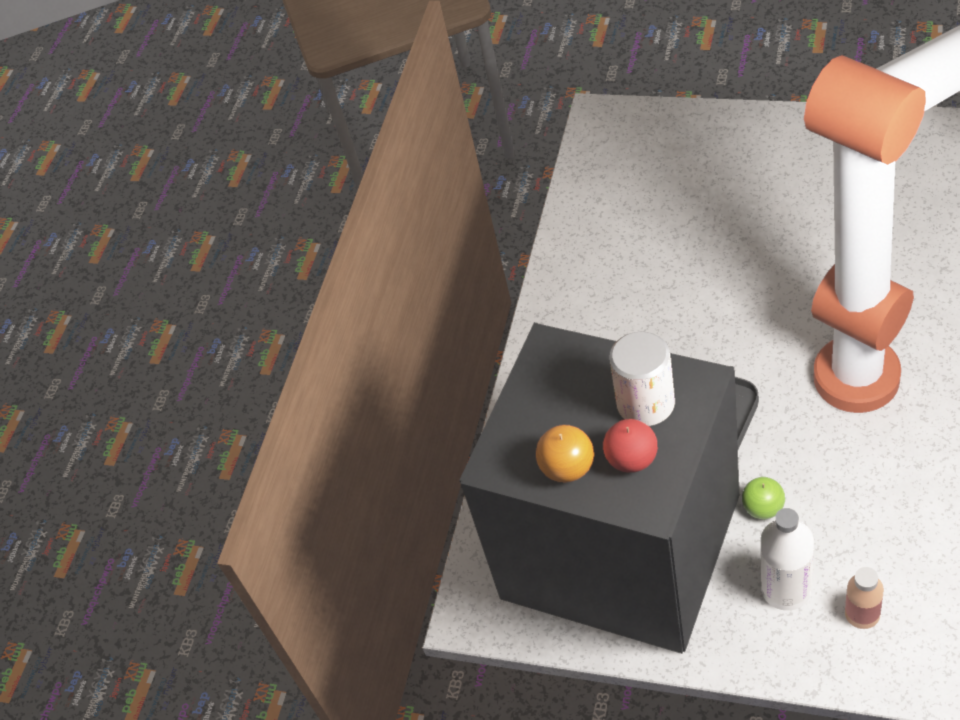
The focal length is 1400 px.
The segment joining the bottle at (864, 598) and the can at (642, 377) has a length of 0.46 meters.
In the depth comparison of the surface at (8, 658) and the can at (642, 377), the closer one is the can at (642, 377).
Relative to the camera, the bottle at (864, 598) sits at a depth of 1.86 meters.
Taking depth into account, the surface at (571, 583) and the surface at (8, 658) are 1.53 meters apart.
